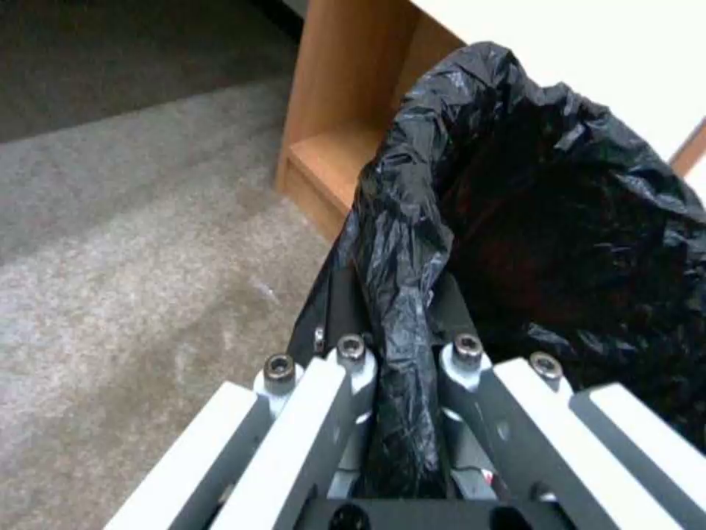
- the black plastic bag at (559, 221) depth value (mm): 204
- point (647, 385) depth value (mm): 206
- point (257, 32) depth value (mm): 857
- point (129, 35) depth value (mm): 656
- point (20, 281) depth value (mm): 361
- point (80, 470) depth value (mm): 297
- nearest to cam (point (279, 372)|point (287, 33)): point (279, 372)
